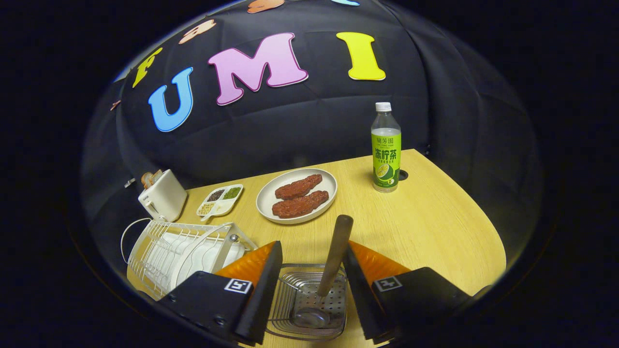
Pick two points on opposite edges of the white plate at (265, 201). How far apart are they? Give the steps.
Physical size ≈ 19.9 cm
Edges: (257, 206), (337, 186)
Apparent size = √((337 - 257)² + (206 - 186)²) = 82 px
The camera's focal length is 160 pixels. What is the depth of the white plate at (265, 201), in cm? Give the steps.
Depth = focal length · physical size / apparent size = 160 · 19.9 / 82 = 38.8 cm
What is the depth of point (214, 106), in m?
0.45
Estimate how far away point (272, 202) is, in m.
0.38
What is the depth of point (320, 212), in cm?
30.5
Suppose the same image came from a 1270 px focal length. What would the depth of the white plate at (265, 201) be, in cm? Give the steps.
Depth = focal length · physical size / apparent size = 1270 · 19.9 / 82 = 308.2 cm
